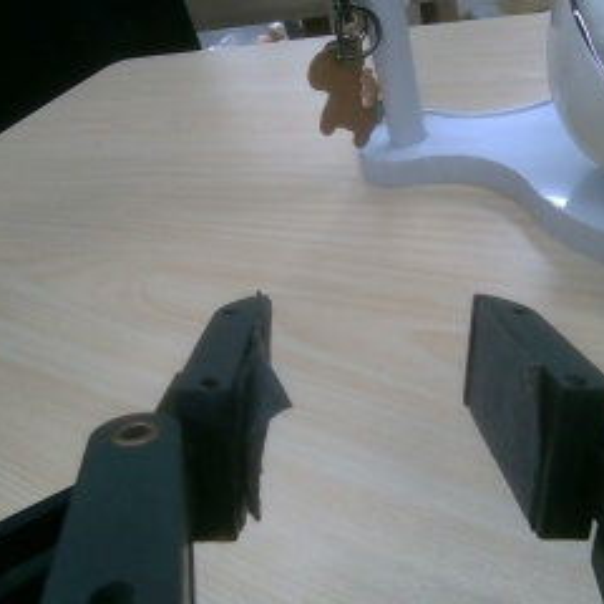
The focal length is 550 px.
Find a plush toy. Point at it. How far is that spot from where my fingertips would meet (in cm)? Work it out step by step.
Where the fingertips would meet: pixel (364, 333), depth ≈ 11.2 cm
Plush toy: pixel (338, 76), depth ≈ 27.0 cm
Forward = object depth - fingertip depth = 27.0 - 11.2 = 15.8 cm
Right of the fingertips ≈ 0.0 cm
Down from the fingertips ≈ -11.8 cm
Distance = √(forward² + right² + down²) = √(15.8² + 0.0² + (-11.8)²) = 19.7 cm
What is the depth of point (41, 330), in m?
0.281
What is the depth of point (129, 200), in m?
0.370
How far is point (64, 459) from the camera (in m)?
0.212
